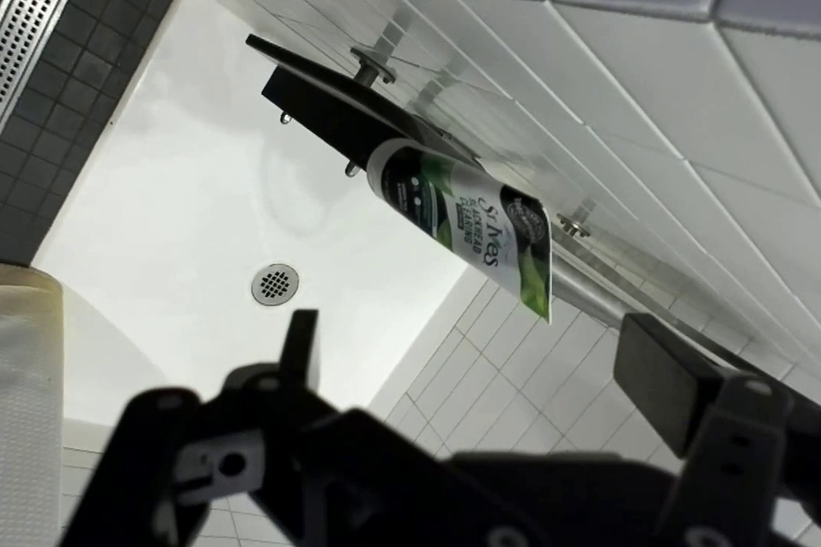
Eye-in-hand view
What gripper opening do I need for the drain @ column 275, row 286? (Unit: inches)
4.6 inches
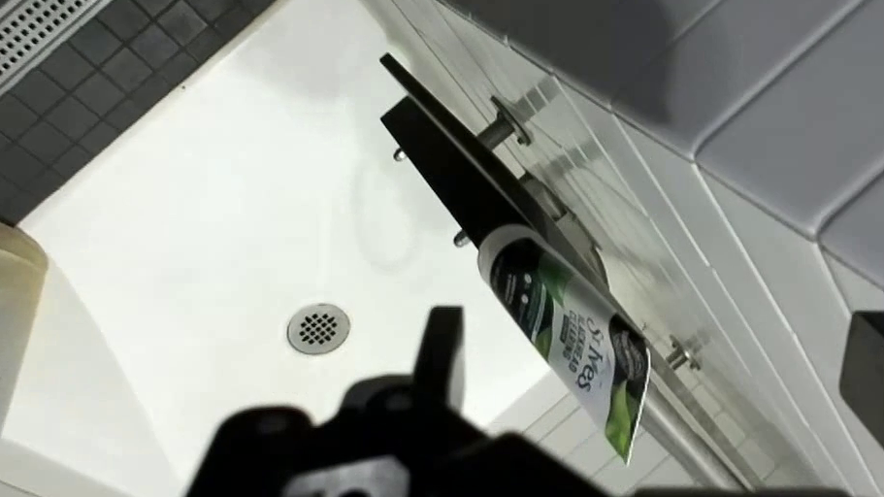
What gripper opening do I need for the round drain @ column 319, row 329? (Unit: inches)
4.6 inches
